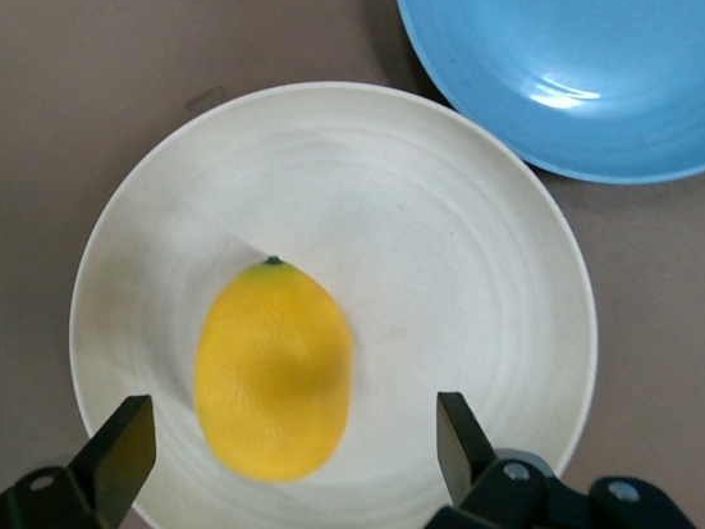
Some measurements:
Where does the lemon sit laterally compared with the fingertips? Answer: left 0.8cm
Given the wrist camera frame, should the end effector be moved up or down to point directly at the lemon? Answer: up
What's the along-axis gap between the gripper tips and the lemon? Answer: 1.8cm
